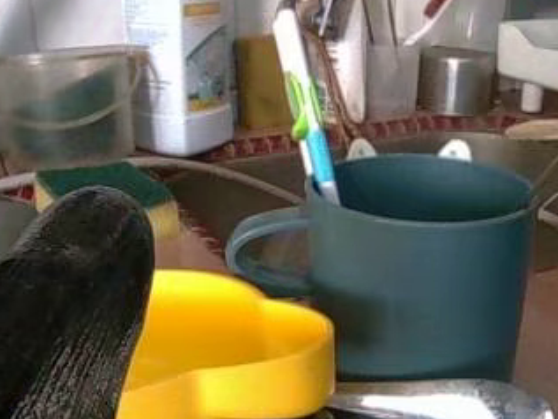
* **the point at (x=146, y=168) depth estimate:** 0.582 metres
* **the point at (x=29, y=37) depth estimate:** 0.619 metres
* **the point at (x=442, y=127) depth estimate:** 0.736 metres
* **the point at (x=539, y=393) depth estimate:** 0.291 metres
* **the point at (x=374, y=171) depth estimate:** 0.289 metres
